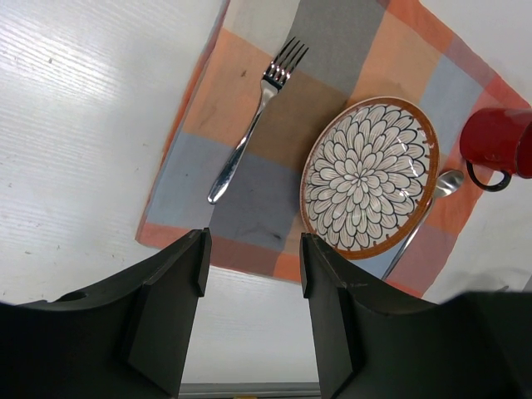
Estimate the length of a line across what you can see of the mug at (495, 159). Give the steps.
Real size: about 11.3 cm
Opposite edges: (495, 108), (495, 190)
Apparent size = 190 - 108 = 82 px
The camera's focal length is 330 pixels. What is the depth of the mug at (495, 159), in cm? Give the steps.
Depth = focal length * real size / apparent size = 330 * 11.3 / 82 = 45.5 cm
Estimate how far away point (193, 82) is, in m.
0.32
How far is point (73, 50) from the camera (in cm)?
27.5
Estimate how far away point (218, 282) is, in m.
0.41
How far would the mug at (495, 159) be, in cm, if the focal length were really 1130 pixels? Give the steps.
Depth = focal length * real size / apparent size = 1130 * 11.3 / 82 = 155.7 cm
